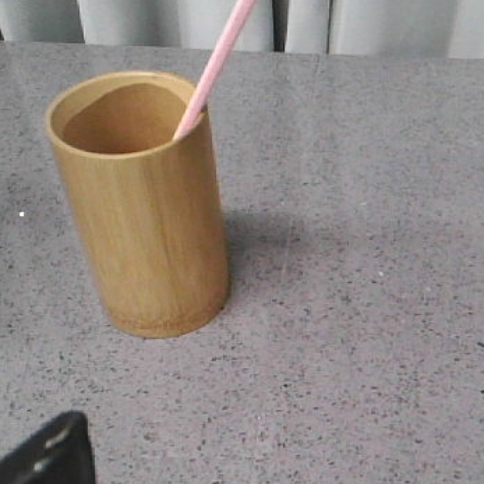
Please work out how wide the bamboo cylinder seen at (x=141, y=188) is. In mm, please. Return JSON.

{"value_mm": 75}

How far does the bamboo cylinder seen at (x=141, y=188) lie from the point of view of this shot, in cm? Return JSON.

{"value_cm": 32.0}

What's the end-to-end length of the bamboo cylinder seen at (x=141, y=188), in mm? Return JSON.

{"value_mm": 145}

